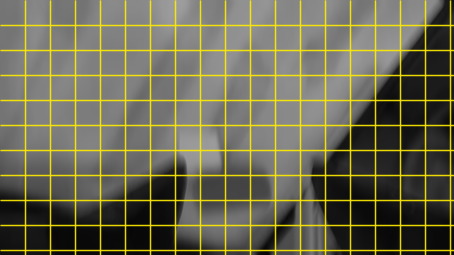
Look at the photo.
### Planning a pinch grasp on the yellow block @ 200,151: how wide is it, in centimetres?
Looks like 3.2 centimetres.

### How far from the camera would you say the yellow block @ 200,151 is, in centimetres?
Around 17.6 centimetres.

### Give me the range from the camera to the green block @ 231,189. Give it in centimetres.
18.0 centimetres.

